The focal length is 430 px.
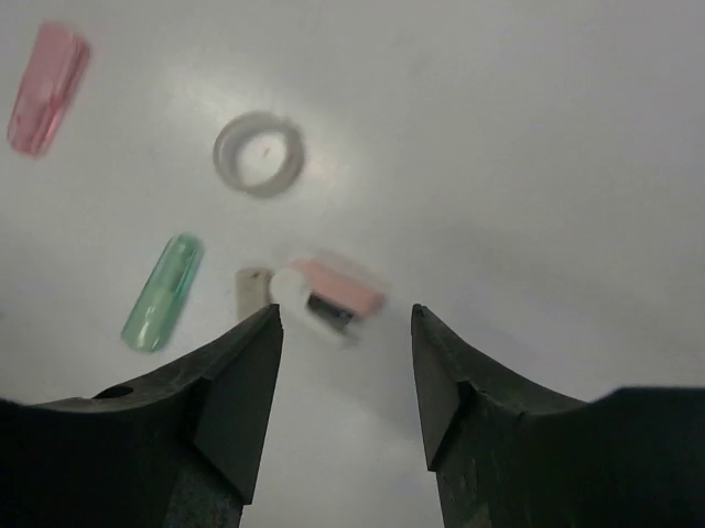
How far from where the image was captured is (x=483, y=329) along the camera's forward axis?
289 millimetres

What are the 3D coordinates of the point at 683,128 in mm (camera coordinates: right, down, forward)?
(203, -84, 270)

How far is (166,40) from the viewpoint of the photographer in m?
0.272

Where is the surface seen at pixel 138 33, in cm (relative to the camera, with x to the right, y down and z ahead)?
(-14.3, -14.5, 27.2)

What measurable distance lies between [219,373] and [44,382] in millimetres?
299

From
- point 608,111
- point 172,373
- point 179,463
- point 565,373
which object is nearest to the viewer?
point 179,463

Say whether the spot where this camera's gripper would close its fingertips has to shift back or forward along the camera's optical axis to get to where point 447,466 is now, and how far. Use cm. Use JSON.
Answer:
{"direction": "back", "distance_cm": 6.2}

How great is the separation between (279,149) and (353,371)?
0.511ft

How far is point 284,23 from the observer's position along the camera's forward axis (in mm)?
269

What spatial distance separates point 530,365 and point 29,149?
1.193 ft

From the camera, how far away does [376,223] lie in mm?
282

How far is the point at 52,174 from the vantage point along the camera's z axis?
11.20 inches

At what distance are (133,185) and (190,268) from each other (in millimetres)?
67

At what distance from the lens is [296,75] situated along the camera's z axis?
272 mm

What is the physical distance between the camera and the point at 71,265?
11.49 inches

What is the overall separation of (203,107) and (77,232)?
12.1 centimetres

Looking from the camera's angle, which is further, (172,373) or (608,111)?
(608,111)

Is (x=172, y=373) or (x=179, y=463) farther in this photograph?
(x=172, y=373)

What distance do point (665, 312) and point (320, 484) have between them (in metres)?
0.264

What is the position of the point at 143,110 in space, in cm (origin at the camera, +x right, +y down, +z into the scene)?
(-14.2, -9.8, 27.8)

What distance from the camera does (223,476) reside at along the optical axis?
0.086 metres

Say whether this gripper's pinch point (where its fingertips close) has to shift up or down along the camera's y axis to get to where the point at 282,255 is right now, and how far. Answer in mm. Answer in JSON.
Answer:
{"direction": "up", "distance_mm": 22}

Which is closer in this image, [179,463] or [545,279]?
[179,463]

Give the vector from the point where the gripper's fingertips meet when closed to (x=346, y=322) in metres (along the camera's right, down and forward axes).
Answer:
(-0.004, 0.020, 0.124)

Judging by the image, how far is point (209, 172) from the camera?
0.281m

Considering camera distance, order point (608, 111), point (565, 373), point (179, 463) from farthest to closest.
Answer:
point (565, 373), point (608, 111), point (179, 463)

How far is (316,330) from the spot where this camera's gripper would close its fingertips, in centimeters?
12.5
